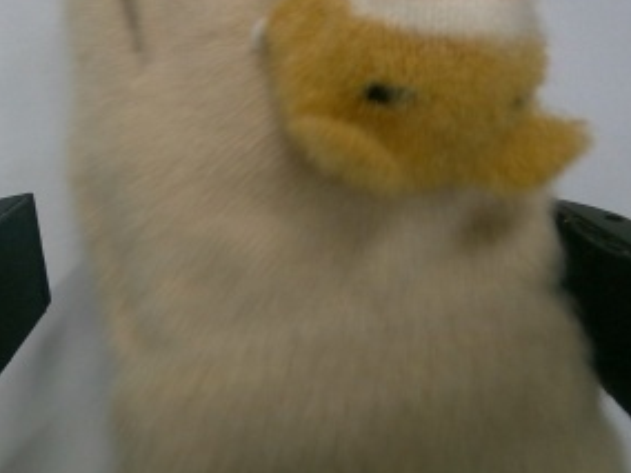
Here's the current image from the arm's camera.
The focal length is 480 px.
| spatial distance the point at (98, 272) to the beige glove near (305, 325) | 0.04m |
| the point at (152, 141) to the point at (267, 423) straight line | 0.05m |
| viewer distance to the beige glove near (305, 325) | 0.08m |
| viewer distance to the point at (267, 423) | 0.07m |
